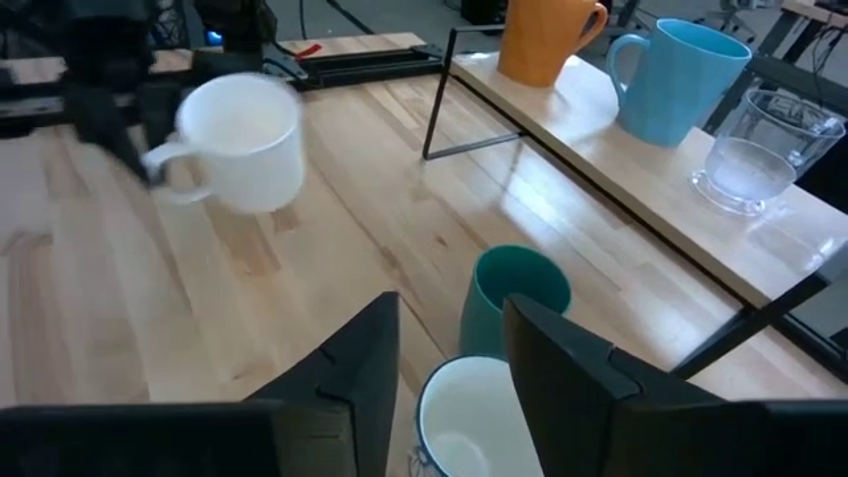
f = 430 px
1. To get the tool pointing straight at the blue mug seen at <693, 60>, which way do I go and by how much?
Right by 9.0 inches, then up by 2.7 inches.
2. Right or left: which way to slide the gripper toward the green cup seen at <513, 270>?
Right.
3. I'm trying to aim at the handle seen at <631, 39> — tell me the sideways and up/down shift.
Right by 7.4 inches, then up by 3.5 inches.
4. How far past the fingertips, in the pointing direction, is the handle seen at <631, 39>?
~14.0 inches.
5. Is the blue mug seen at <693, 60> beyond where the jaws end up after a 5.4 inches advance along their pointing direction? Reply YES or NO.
YES.
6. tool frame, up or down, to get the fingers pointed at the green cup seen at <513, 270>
Down.
